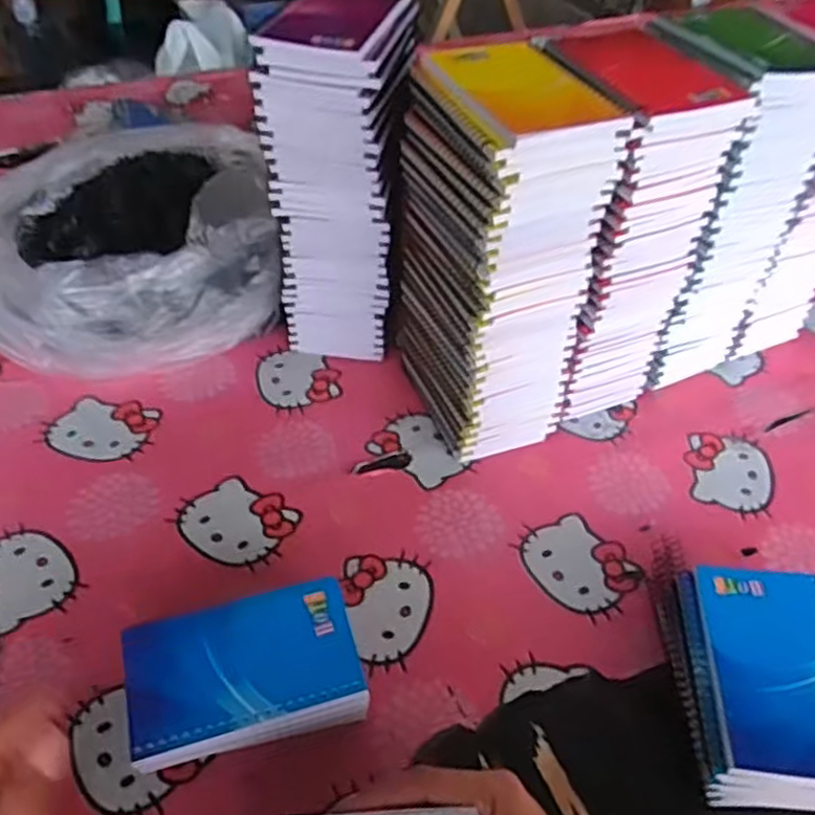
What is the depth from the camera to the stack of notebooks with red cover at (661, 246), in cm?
59.3
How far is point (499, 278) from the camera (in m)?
0.52
